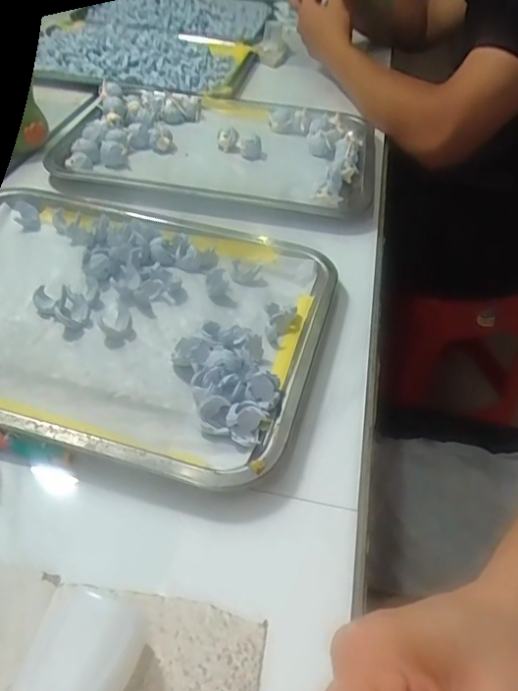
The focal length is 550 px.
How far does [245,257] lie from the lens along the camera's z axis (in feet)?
1.65

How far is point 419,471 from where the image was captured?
0.84 metres

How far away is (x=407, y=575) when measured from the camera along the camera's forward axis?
698 mm

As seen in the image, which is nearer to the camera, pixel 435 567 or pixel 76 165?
pixel 76 165

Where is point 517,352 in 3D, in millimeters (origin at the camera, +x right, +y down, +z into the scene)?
(589, 17, 1259)

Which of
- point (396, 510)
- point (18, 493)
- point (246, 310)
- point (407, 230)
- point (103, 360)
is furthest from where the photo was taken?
point (407, 230)

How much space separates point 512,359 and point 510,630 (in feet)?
4.00

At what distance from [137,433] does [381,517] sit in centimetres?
50.0

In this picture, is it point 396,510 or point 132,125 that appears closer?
point 132,125

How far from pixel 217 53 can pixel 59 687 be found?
0.89 meters

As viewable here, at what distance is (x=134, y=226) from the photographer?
0.51m

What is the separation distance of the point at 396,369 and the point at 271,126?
2.373 ft

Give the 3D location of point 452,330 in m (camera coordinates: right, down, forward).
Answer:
(0.375, -0.029, 1.068)

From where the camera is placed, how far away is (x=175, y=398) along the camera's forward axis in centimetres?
37.3

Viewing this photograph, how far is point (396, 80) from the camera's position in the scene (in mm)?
697

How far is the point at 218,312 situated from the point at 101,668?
0.27m

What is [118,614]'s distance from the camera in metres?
0.26

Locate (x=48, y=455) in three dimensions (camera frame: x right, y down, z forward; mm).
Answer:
(-128, 67, 336)

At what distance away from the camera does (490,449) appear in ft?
2.79

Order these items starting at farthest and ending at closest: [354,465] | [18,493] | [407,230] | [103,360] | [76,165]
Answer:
[407,230] > [76,165] > [103,360] > [354,465] > [18,493]

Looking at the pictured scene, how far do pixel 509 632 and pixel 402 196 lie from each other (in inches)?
30.47

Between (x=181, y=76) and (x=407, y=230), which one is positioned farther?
(x=407, y=230)

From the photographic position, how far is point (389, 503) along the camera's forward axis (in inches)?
30.76
